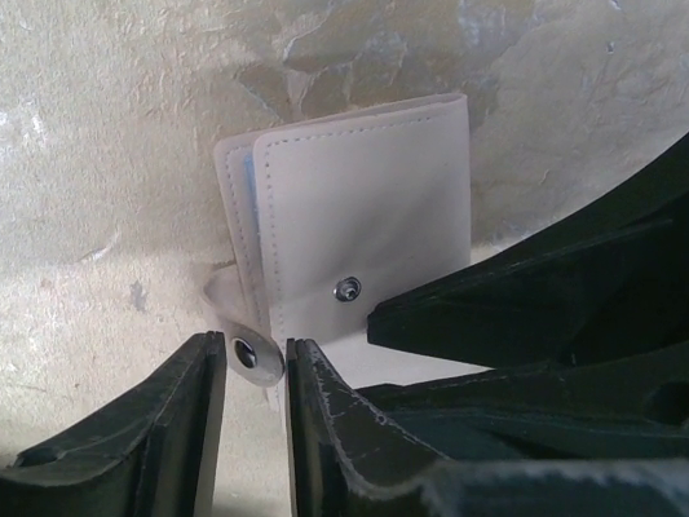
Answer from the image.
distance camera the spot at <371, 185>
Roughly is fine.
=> around 16cm
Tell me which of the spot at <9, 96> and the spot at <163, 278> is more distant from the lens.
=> the spot at <163, 278>
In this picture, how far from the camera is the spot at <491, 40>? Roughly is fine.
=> around 19cm
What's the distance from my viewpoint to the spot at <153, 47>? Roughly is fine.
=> around 15cm
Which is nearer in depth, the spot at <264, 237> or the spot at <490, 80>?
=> the spot at <264, 237>
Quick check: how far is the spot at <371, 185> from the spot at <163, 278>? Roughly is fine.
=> around 7cm
